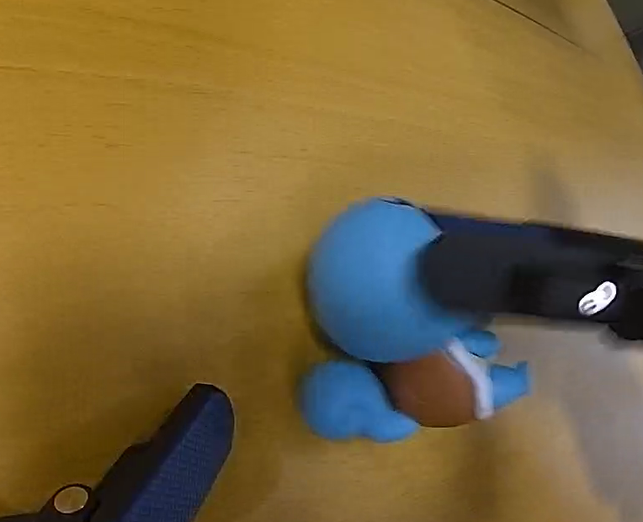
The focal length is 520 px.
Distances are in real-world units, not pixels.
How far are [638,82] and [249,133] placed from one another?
672mm

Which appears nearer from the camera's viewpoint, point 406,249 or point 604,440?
point 406,249

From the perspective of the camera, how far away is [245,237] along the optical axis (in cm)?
15.6

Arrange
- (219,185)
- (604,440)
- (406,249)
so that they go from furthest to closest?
(604,440) > (219,185) > (406,249)

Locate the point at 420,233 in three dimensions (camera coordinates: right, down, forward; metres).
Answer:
(0.022, -0.006, 0.111)

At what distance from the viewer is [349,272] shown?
0.389 feet

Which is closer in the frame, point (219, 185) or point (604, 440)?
point (219, 185)

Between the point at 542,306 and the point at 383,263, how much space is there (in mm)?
39

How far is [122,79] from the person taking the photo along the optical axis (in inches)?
5.61

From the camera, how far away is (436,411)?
0.130m

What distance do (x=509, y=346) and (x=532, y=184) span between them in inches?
4.44

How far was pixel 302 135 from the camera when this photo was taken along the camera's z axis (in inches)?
7.12

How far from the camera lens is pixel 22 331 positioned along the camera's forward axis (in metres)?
0.107

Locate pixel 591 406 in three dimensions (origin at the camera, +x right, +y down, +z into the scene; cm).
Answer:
(14.7, 8.5, 25.4)

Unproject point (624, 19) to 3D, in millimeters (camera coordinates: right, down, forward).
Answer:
(479, -400, 671)

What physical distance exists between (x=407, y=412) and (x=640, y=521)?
25.2 centimetres

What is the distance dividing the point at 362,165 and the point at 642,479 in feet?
0.909

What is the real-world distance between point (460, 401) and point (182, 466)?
2.82 inches

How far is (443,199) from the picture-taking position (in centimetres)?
22.3

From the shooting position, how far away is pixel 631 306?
3.09 inches

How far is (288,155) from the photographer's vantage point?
175 mm

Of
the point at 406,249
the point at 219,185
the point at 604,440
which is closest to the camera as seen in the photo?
the point at 406,249
